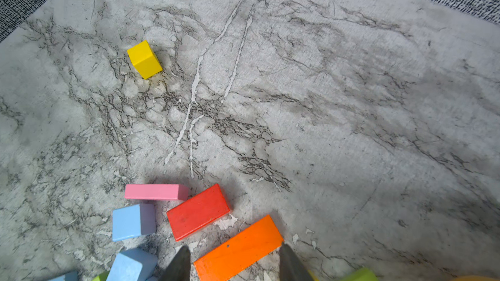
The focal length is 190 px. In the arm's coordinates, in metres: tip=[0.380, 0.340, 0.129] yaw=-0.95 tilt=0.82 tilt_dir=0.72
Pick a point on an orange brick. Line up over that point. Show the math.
Orange brick: pixel (238, 253)
Spot straight below the gripper: (246, 241)
Gap right in the picture ≈ -0.008 m
Gap up in the picture ≈ -0.010 m
Picture right, in the arm's axes = (cos(yaw), sin(yaw)) = (cos(-0.95), sin(-0.95)) = (0.582, -0.813)
Picture up, in the arm's axes = (-sin(yaw), cos(yaw)) = (0.813, 0.582)
Move = gap right × picture right + gap up × picture up = -0.008 × (0.582, -0.813) + (-0.010) × (0.813, 0.582) = (-0.013, 0.001) m
Goal = tip + move = (0.380, 0.340) + (-0.013, 0.001) = (0.367, 0.341) m
Length of the move = √((-0.013)² + 0.001²) = 0.013 m
Lined up to begin with (within 0.02 m)? 0.013 < 0.02, so yes
